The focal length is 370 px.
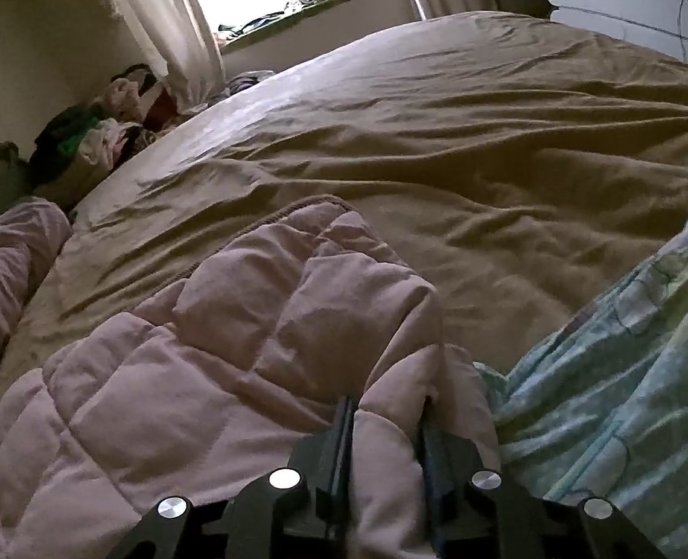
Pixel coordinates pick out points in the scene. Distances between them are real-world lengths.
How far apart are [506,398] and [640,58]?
551 millimetres

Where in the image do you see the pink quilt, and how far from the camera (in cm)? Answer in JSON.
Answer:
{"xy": [177, 375], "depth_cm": 13.6}

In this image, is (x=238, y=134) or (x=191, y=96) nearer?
(x=238, y=134)

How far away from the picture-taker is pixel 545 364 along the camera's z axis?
0.466 feet

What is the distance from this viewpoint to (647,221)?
0.538 ft

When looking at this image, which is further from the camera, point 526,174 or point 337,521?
point 526,174

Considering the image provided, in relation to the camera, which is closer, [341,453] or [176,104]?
[341,453]

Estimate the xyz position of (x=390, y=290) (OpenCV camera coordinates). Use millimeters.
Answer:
(16, 4, 129)

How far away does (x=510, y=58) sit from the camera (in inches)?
17.54

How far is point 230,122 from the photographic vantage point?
81.3 centimetres

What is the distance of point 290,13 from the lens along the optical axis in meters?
1.921

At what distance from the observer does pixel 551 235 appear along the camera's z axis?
0.193 m

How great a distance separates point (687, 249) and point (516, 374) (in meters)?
0.120

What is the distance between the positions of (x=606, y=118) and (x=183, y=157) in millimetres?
801

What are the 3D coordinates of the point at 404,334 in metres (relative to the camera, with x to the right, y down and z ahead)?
(0.019, 0.017, 0.113)

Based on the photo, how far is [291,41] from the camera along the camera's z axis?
1.998 metres

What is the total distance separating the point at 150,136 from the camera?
5.213ft

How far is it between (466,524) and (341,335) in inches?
2.99
